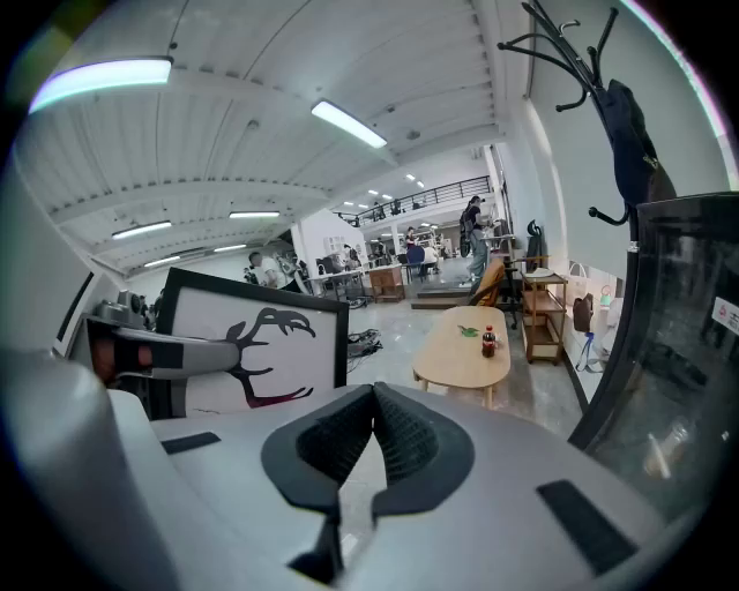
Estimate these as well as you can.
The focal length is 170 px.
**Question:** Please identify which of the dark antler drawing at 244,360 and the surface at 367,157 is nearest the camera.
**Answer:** the dark antler drawing at 244,360

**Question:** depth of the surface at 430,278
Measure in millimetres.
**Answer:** 4020 mm

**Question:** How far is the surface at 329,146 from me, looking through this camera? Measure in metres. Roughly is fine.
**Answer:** 2.21 m

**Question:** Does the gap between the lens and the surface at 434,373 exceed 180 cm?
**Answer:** no

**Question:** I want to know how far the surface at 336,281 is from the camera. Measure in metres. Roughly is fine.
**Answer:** 4.77 m

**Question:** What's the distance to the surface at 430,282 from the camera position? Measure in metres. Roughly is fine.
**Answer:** 3.75 m

